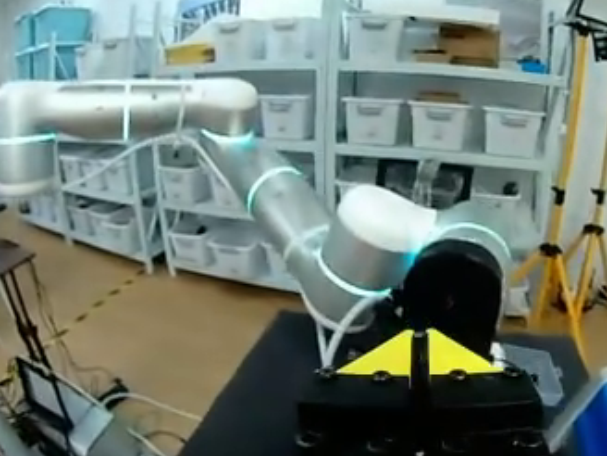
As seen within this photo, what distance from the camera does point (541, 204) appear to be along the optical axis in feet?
6.319

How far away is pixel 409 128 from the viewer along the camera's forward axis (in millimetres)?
1855

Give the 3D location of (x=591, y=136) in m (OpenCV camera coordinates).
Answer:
(1.657, -0.530, 1.785)

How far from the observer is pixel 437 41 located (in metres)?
1.872

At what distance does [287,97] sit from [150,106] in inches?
55.91

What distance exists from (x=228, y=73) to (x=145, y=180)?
3.129 feet

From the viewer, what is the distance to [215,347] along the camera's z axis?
1.966m

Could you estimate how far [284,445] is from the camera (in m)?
0.564

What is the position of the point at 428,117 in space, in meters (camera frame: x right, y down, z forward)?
(0.568, -0.514, 1.695)

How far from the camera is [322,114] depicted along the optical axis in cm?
188.8

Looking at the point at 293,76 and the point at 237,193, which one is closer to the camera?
the point at 237,193

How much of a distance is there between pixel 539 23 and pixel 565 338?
191.8cm

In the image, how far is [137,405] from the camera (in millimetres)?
1557

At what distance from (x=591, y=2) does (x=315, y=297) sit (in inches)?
62.61

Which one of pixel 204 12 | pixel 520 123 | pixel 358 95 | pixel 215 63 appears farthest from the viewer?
pixel 204 12

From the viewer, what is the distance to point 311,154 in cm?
223.5

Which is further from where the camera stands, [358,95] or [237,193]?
[358,95]

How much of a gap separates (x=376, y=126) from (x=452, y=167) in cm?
43.4

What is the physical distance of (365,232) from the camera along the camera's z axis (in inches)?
15.78

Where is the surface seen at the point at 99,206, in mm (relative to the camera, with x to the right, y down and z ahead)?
(-1755, -129, 2975)

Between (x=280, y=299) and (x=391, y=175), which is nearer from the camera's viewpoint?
(x=391, y=175)

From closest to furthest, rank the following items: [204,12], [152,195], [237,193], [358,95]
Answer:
[237,193]
[358,95]
[204,12]
[152,195]

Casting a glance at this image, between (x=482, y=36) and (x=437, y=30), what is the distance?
27.1cm
